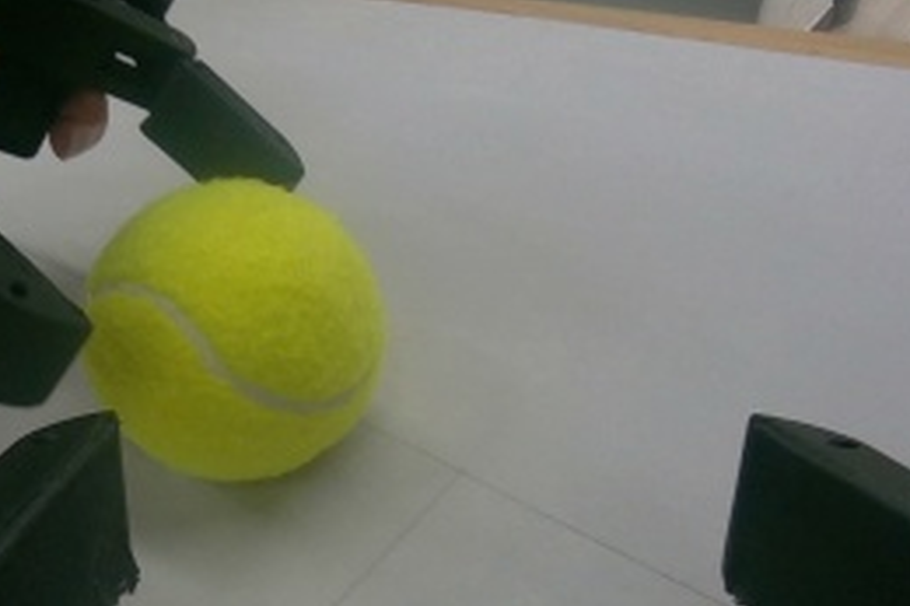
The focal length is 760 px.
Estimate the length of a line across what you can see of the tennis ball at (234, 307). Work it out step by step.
Physical size ≈ 6.2 cm
Endpoints: (234, 180), (234, 478)
Size in pixels = 478 − 180 = 298 px
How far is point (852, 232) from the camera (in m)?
0.240
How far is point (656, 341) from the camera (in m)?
0.209
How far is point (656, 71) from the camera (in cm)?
34.4
